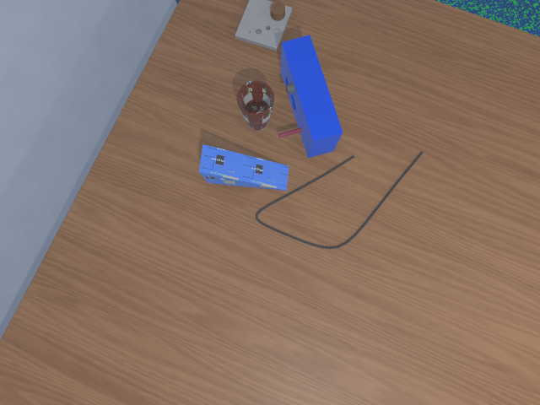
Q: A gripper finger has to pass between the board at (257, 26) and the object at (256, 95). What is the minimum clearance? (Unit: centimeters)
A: 12
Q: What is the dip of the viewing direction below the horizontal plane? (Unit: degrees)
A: 80
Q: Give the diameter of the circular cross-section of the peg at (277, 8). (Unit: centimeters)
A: 3
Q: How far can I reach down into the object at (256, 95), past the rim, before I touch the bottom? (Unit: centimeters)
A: 8
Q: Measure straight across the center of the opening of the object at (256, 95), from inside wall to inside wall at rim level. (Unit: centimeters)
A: 5
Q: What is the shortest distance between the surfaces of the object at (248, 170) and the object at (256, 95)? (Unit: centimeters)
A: 6
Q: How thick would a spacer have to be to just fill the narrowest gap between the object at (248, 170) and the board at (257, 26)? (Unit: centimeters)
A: 23
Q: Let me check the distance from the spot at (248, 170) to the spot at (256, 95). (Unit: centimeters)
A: 13
